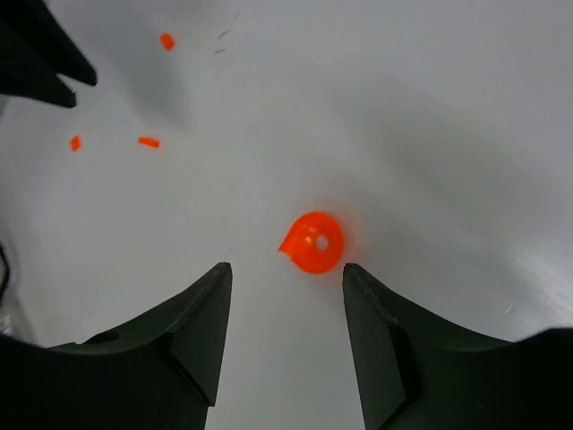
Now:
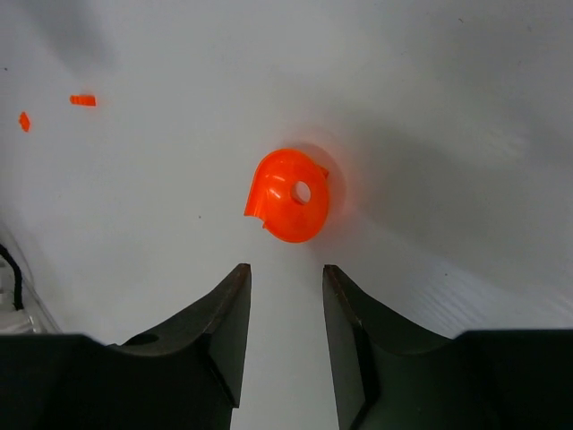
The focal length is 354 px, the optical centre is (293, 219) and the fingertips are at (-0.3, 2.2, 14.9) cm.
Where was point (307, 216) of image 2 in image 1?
[323, 258]
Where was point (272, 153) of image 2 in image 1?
[311, 213]
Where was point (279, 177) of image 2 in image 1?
[314, 229]
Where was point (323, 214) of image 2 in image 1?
[336, 259]
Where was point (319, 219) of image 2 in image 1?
[332, 261]
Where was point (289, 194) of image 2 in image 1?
[315, 242]
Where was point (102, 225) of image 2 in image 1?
[128, 240]
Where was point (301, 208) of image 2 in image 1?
[320, 252]
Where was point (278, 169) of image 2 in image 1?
[314, 224]
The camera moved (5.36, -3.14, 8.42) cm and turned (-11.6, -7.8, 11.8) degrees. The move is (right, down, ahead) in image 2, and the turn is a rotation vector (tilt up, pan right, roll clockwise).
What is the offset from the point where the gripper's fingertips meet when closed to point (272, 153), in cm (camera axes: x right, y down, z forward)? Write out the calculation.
Same point in image 1: (311, 213)
Lens distortion: small
Corrected for the turn = (311, 213) rotated by (11.6, 7.8, -11.8) degrees = (352, 131)
Disparity in x = 352 - 272 = 80 px
Pixels from centre = 352 - 293 = 59 px
Depth = (focal length * move right - pixels from centre * move ahead) / disparity = (354 * 5.36 - 59 * 8.42) / 80 = (1897.44 - 496.78) / 80 = 1400.66 / 80 = 17.5 cm
Right of the camera = (x - centre x) * depth / focal length = (272 - 293) * 17.5 / 354 = -1.0 cm
Down from the camera = (y - centre y) * depth / focal length = (153 - 219) * 17.5 / 354 = -3.3 cm
Offset = (right, down, depth) - fingertips = (-1.0, -3.3, 17.5) - (-0.3, 2.2, 14.9) = (-0.7, -5.5, 2.6) cm
Between the fingers? no
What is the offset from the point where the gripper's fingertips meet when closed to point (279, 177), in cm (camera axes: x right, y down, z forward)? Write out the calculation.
Same point in image 1: (314, 229)
Lens distortion: small
Corrected for the turn = (314, 229) rotated by (11.6, 7.8, -11.8) degrees = (358, 147)
Disparity in x = 358 - 279 = 79 px
Pixels from centre = 358 - 293 = 65 px
Depth = (focal length * move right - pixels from centre * move ahead) / disparity = (354 * 5.36 - 65 * 8.42) / 79 = (1897.44 - 547.3) / 79 = 1350.14 / 79 = 17.1 cm
Right of the camera = (x - centre x) * depth / focal length = (279 - 293) * 17.1 / 354 = -0.7 cm
Down from the camera = (y - centre y) * depth / focal length = (177 - 219) * 17.1 / 354 = -2.0 cm
Offset = (right, down, depth) - fingertips = (-0.7, -2.0, 17.1) - (-0.3, 2.2, 14.9) = (-0.4, -4.2, 2.2) cm
Between the fingers? no
